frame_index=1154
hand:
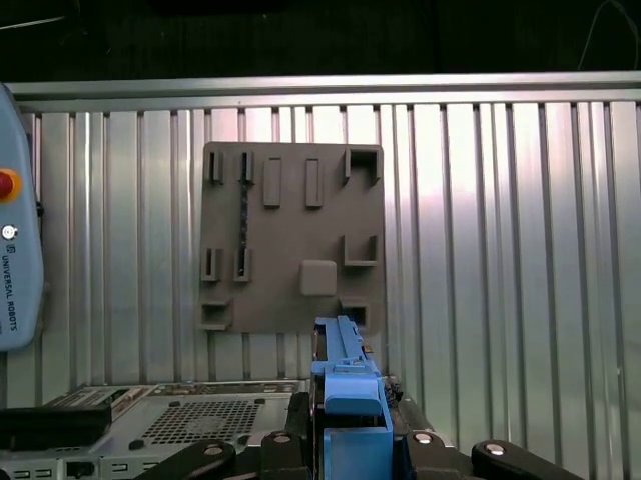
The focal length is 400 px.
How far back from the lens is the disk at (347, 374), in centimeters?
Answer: 13.8 centimetres
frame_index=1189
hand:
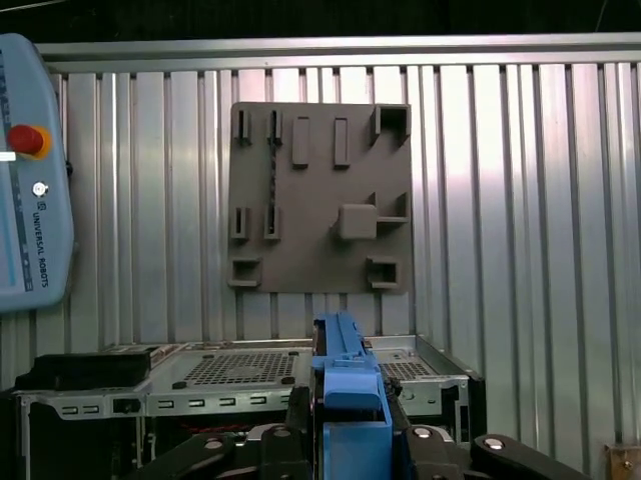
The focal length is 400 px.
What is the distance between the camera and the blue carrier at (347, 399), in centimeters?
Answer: 12.5 centimetres
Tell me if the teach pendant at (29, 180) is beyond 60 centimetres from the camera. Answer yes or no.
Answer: no
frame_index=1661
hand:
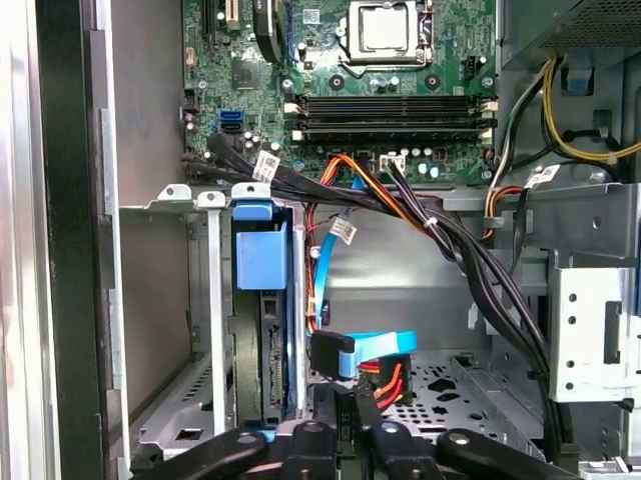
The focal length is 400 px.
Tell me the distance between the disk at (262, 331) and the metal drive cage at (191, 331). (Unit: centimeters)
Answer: 16.6 centimetres
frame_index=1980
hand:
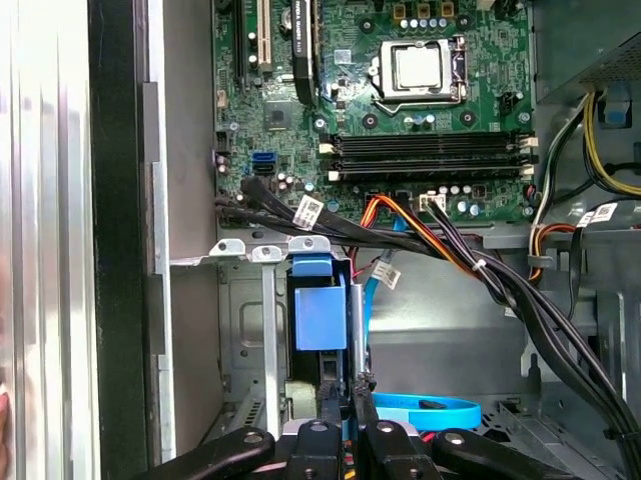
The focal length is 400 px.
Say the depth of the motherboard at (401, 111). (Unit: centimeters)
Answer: 30.4 centimetres
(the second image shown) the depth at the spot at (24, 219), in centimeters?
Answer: 41.4 centimetres
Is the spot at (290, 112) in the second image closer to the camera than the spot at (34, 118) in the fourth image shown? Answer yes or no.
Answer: no
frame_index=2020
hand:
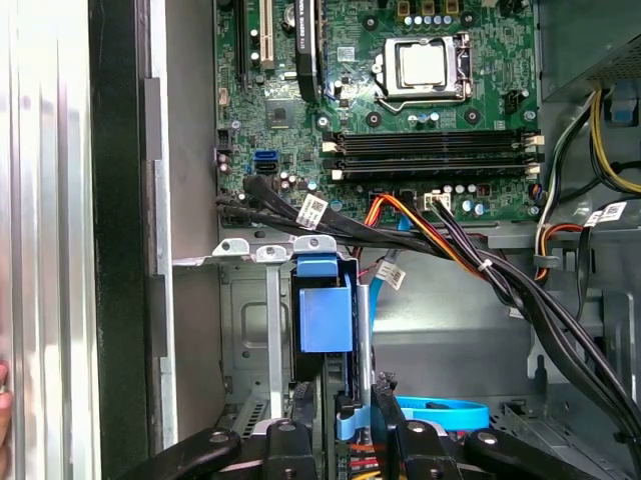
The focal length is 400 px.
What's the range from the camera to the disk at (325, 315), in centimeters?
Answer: 15.6 centimetres
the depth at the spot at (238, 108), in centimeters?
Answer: 30.3 centimetres
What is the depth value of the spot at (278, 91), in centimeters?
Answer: 30.2 centimetres
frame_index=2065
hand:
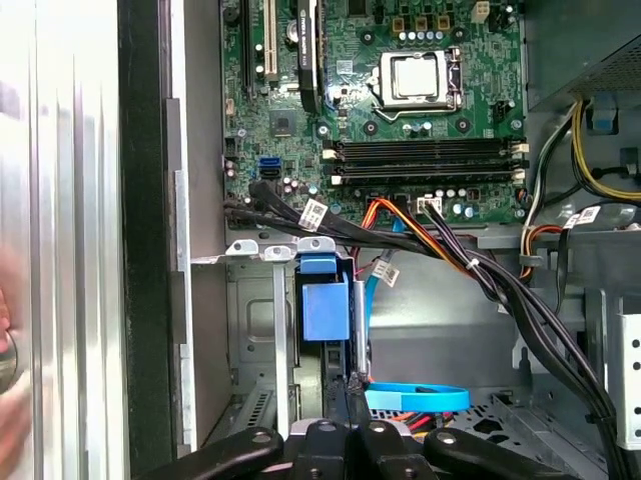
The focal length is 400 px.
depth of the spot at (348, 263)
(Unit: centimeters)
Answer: 19.3 centimetres
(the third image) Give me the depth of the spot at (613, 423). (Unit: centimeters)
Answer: 18.7 centimetres
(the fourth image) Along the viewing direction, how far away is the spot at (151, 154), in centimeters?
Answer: 15.5 centimetres
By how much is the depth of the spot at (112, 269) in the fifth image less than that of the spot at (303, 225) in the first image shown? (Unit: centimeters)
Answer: 30.2 centimetres
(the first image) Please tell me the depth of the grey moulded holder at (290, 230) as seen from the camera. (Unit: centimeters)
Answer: 44.7 centimetres
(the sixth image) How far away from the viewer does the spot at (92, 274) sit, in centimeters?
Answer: 34.6 centimetres
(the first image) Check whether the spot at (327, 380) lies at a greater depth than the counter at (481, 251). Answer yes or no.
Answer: no
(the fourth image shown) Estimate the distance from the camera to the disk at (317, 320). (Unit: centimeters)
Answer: 16.6 centimetres
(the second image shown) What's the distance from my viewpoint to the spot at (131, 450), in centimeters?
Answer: 42.7 centimetres
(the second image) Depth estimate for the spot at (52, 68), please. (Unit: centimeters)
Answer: 45.5 centimetres
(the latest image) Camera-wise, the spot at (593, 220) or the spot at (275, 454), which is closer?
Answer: the spot at (275, 454)
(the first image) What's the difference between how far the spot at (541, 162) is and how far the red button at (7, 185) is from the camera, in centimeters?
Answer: 6.5 centimetres
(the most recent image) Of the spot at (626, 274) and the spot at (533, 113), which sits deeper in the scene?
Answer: the spot at (533, 113)
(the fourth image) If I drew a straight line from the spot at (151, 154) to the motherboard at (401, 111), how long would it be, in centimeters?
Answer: 20.8 centimetres
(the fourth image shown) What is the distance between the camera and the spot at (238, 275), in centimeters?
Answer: 32.0 centimetres
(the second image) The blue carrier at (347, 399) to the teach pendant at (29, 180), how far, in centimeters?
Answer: 44.1 centimetres
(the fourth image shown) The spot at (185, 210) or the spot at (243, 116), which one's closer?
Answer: the spot at (185, 210)
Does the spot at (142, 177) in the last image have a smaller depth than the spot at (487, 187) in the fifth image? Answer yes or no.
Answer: yes
